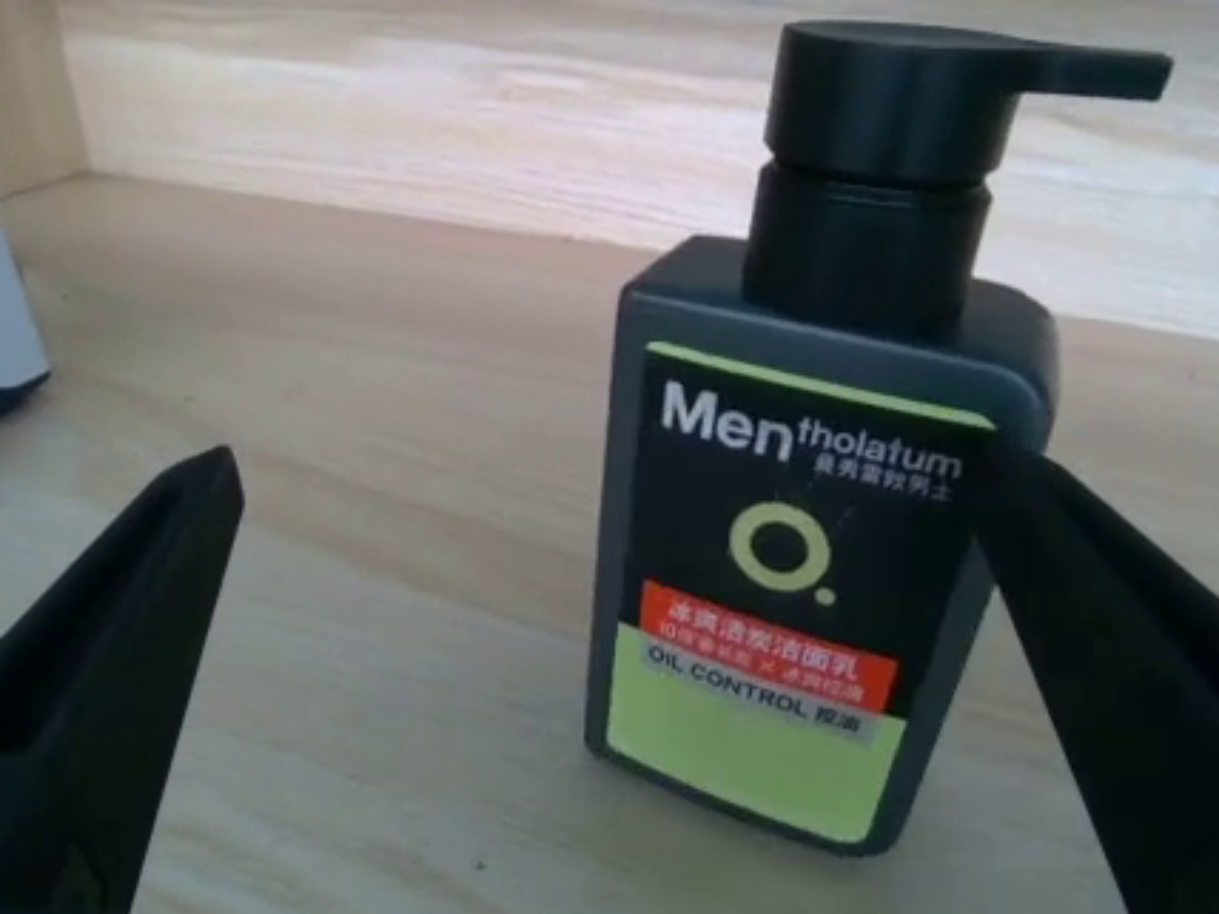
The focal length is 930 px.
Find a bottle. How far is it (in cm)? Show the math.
Pixel: (821, 371)
Endpoints: (617, 325), (979, 446)
Apparent span = sqrt((979 - 617)^2 + (446 - 325)^2) = 382 px
Actual span ≈ 5.5 cm
Distance from the camera = focal length * actual span / apparent span = 930 * 5.5 / 382 = 13.4 cm
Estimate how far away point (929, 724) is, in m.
0.153
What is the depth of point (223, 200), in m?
0.525
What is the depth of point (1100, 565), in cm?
9.6
